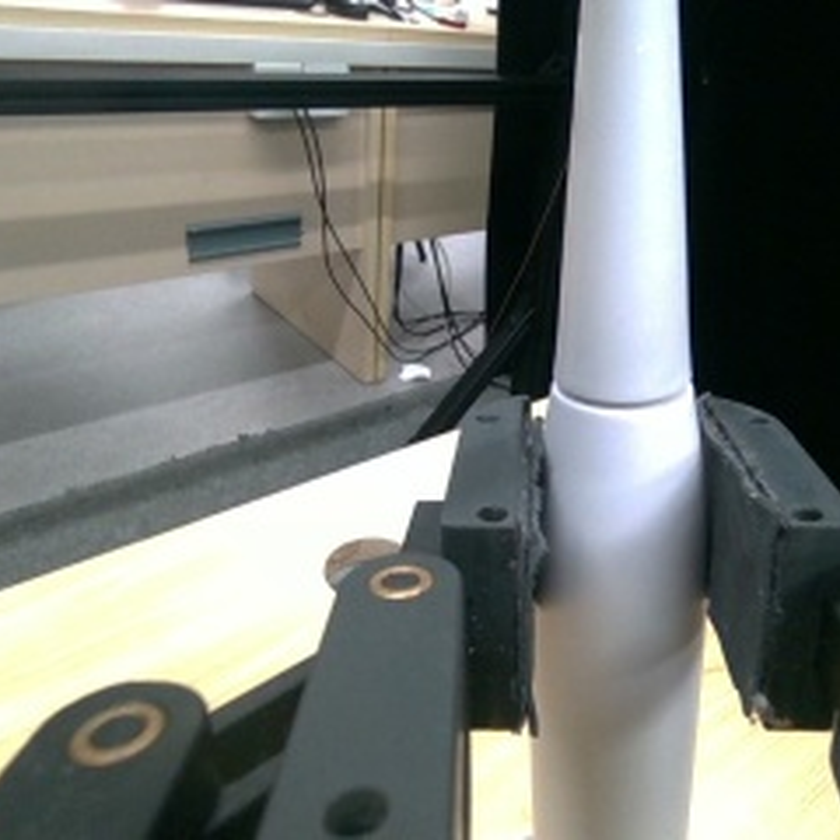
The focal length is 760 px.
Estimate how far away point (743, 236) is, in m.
0.971
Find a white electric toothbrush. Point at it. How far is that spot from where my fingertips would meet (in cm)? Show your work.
Where the fingertips would meet: pixel (600, 470), depth ~ 11.4 cm
White electric toothbrush: pixel (621, 617), depth ~ 9.4 cm
Ahead = object depth - fingertip depth = 9.4 - 11.4 = -2.0 cm
Right of the fingertips ~ 0.1 cm
Down from the fingertips ~ 1.7 cm
Straight-line distance = sqrt(ahead**2 + right**2 + down**2) = sqrt((-2.0)**2 + 0.1**2 + 1.7**2) = 2.6 cm
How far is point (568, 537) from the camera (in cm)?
9.3
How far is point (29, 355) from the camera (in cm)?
163.0
